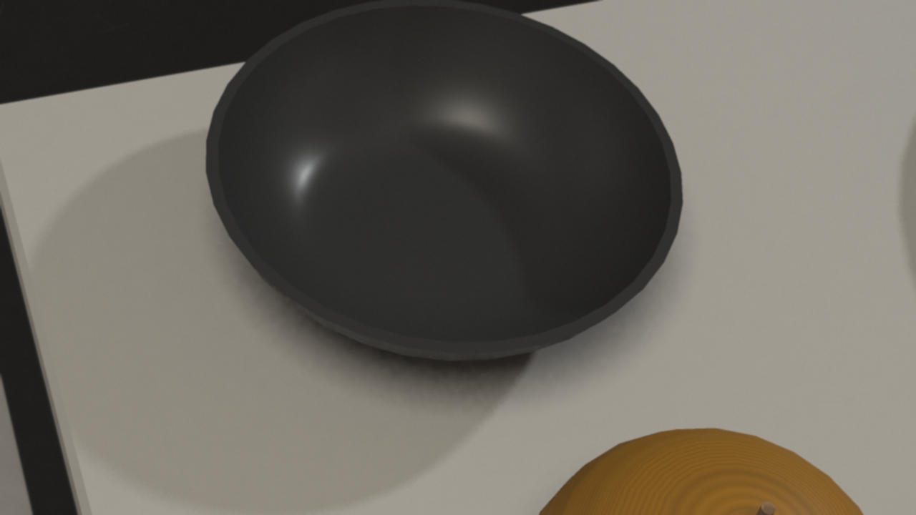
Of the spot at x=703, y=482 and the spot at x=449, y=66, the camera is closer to the spot at x=703, y=482.
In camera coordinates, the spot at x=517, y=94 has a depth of 39.2 cm.
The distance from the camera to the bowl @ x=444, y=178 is 38.4 cm.
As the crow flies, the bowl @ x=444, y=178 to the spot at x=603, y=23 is 8.9 cm.
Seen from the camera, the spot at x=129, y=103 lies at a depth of 39.3 cm.
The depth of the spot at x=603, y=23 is 43.8 cm.
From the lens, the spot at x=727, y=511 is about 25.3 cm away.
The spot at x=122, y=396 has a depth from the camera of 33.3 cm.
